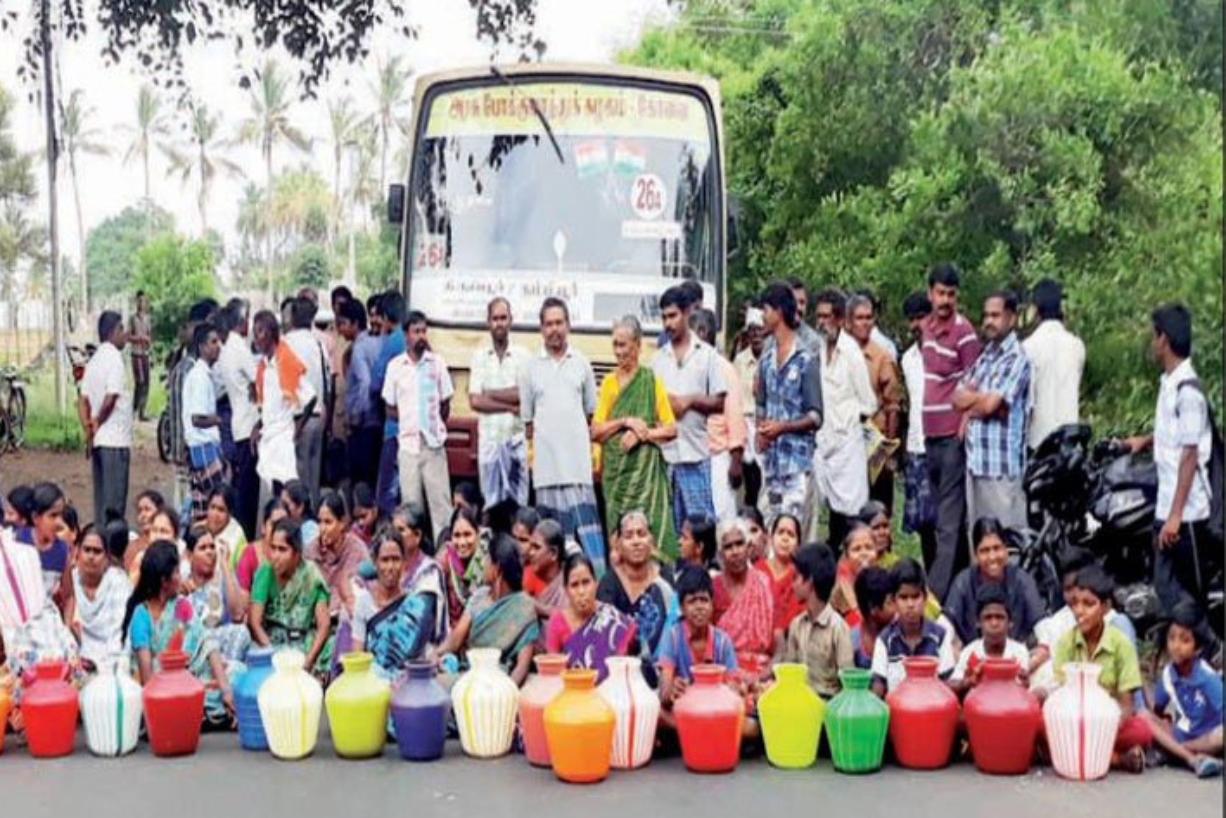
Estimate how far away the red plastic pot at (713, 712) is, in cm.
504.3
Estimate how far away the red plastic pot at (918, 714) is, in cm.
502.7
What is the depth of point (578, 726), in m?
4.93
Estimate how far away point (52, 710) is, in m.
5.26
